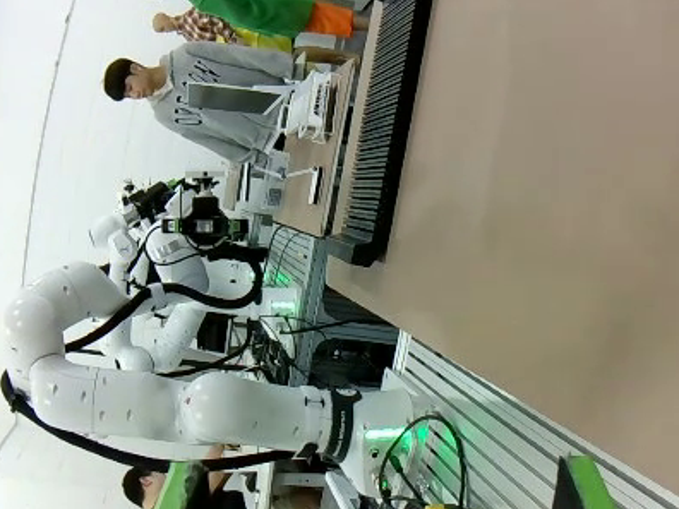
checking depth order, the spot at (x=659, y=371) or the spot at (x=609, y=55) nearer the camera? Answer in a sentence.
Between the spot at (x=609, y=55) and the spot at (x=659, y=371), the nearer to the camera turns out to be the spot at (x=659, y=371).
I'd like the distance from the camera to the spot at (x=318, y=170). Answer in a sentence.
The spot at (x=318, y=170) is at a depth of 210.3 centimeters.
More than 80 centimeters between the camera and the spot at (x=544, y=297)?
Nope
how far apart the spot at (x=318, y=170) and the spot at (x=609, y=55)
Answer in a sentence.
The segment joining the spot at (x=318, y=170) and the spot at (x=609, y=55) has a length of 169.2 centimeters.
